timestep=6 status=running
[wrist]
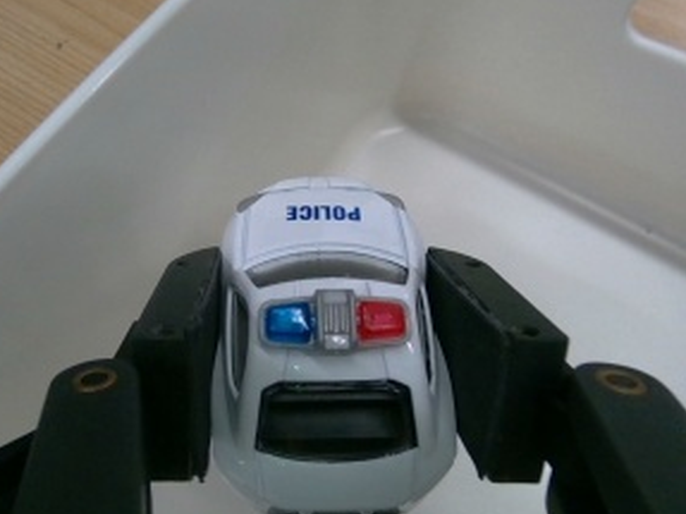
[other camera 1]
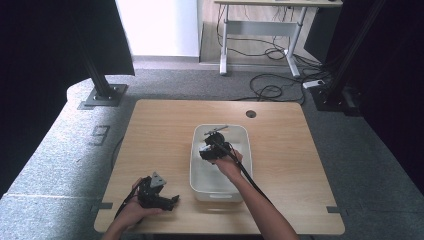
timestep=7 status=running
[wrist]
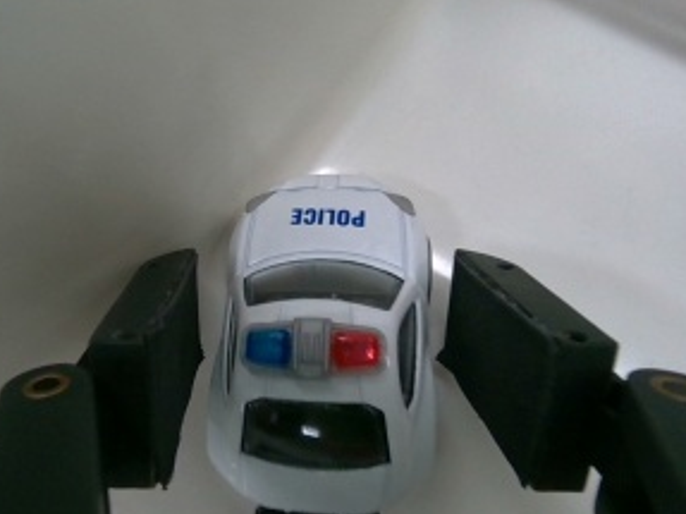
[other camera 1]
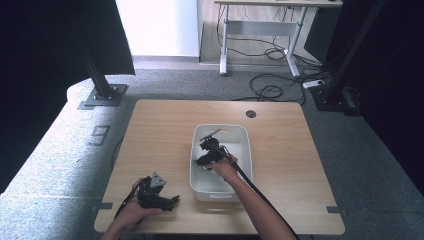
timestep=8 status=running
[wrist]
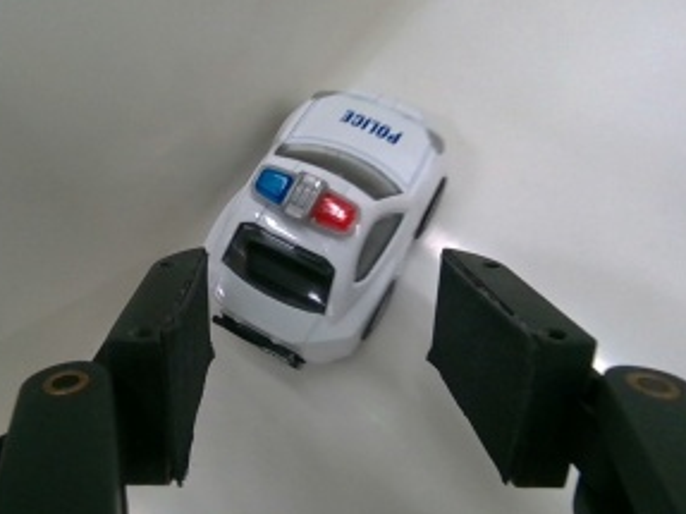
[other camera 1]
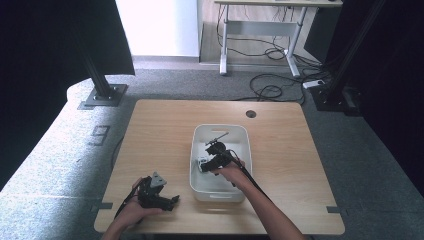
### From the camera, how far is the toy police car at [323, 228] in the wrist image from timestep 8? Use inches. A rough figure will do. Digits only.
4

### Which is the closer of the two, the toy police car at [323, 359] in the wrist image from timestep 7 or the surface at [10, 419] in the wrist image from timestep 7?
surface at [10, 419] in the wrist image from timestep 7

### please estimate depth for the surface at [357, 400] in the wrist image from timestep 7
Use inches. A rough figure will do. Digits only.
3

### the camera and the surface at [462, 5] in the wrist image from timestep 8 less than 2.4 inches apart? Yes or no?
no

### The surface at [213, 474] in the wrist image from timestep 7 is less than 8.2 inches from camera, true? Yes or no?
yes

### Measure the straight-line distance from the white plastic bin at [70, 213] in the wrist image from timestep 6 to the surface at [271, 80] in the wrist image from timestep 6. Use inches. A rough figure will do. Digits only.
2

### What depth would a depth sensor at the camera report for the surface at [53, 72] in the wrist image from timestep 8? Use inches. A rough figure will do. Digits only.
3

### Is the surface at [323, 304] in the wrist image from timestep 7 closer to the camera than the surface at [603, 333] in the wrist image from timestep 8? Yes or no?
yes

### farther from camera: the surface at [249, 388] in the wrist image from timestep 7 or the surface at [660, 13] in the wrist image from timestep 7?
surface at [660, 13] in the wrist image from timestep 7

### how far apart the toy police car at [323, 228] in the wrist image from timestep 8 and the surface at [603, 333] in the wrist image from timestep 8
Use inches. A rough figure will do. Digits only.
3

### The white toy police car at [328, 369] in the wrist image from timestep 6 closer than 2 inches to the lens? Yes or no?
no

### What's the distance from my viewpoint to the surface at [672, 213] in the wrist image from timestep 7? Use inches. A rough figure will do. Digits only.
5

